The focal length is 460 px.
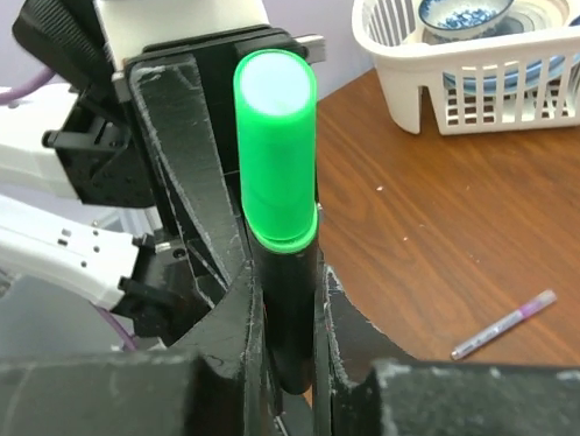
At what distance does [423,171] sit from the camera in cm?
60.0

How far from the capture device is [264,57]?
83mm

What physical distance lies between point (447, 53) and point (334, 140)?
0.237 metres

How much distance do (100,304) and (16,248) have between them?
0.091m

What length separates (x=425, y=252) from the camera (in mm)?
530

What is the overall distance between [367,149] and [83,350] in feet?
1.540

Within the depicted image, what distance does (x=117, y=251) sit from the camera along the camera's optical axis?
437 mm

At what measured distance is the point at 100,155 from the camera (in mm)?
271

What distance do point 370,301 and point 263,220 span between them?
436mm

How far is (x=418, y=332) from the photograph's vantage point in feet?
1.562

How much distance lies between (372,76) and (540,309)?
456 mm

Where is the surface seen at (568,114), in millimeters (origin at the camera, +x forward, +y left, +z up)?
(543, -336, 124)

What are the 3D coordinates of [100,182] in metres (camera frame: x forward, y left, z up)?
(0.287, 0.118, 0.022)

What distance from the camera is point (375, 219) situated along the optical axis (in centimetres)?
57.9

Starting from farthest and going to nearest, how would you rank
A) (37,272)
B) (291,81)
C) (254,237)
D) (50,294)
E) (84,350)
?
1. (50,294)
2. (84,350)
3. (37,272)
4. (254,237)
5. (291,81)

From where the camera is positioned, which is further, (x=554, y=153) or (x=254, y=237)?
(x=554, y=153)

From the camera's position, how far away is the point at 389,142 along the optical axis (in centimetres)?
65.1

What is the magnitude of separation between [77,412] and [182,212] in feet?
0.414

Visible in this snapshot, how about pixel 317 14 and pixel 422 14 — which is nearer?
pixel 422 14

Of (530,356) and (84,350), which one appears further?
(84,350)

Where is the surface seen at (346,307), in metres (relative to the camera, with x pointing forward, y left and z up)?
(0.103, -0.013, -0.020)

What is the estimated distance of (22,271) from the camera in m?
0.416

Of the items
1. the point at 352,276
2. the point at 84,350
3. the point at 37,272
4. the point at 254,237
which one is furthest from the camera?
the point at 84,350
